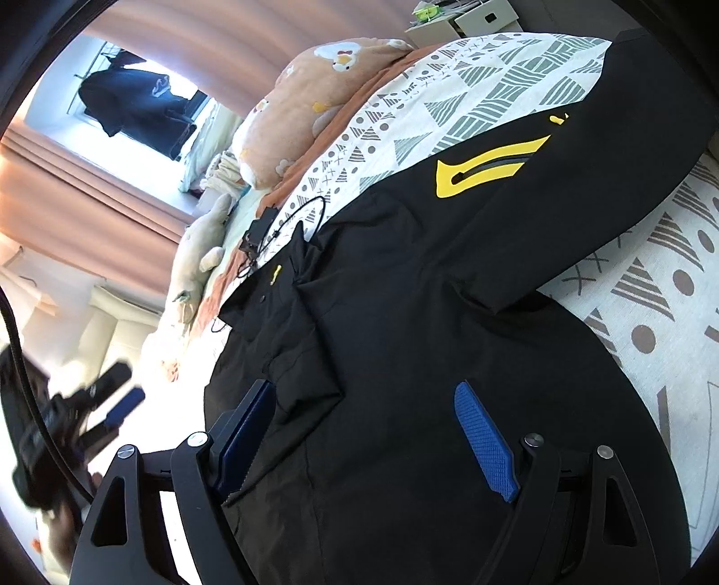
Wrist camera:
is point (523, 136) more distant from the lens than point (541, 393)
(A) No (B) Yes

B

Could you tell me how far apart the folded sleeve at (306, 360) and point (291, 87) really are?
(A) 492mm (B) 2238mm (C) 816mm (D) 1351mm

C

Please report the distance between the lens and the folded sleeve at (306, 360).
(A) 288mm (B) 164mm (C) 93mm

A

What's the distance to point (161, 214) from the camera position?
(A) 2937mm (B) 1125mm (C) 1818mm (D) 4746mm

B

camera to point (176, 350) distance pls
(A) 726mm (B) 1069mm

B

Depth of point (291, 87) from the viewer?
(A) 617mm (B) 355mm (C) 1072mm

A

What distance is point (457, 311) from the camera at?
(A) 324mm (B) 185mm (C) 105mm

B

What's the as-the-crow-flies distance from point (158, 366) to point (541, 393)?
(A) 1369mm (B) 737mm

A

